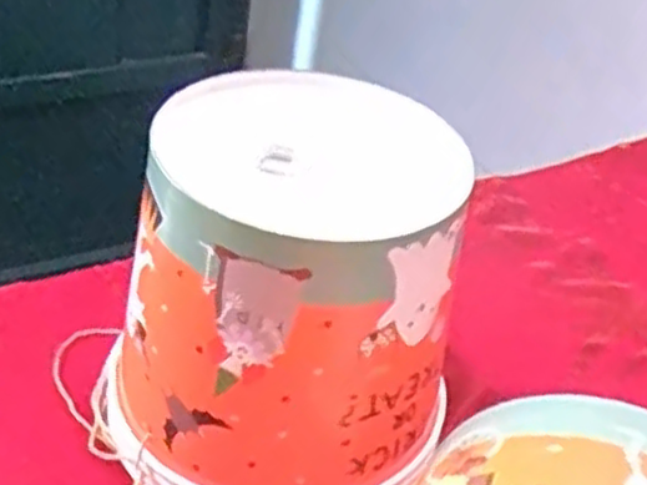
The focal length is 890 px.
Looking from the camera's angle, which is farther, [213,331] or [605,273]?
[605,273]

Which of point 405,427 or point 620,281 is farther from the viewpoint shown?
point 620,281

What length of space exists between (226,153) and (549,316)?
27.1cm

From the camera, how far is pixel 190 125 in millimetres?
369

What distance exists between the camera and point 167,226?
34.4cm

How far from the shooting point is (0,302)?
498 millimetres

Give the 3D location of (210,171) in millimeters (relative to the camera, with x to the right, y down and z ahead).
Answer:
(-44, -28, 350)

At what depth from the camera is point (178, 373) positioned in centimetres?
35.9

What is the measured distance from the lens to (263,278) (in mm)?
323

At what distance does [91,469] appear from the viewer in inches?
16.18

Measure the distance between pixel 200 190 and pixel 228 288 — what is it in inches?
1.54

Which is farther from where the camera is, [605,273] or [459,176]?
[605,273]

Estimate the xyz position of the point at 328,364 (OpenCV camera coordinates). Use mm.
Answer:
(2, 47, 345)

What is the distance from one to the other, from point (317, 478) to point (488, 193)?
0.347m

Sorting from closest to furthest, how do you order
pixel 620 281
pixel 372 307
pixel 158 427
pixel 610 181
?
pixel 372 307, pixel 158 427, pixel 620 281, pixel 610 181

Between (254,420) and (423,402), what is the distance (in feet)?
0.261

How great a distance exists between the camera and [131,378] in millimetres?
394

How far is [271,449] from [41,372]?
0.503 ft

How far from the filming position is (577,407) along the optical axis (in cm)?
30.9

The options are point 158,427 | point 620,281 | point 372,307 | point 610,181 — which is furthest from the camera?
point 610,181

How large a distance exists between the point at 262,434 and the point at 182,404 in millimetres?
36

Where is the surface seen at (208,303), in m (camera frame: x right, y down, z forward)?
(-0.044, 0.023, 0.338)

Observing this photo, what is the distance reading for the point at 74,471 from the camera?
0.409 meters
